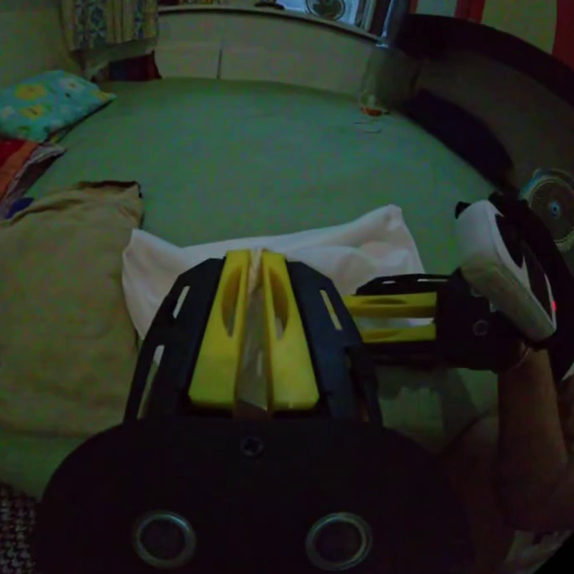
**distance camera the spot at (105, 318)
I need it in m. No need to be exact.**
0.36 m

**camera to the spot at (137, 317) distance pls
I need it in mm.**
385 mm

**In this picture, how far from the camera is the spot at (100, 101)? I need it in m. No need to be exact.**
0.90 m

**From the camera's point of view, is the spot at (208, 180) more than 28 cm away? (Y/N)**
Y

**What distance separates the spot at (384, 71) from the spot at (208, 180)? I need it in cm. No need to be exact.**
254 cm

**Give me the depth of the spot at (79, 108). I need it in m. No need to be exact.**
0.76 m

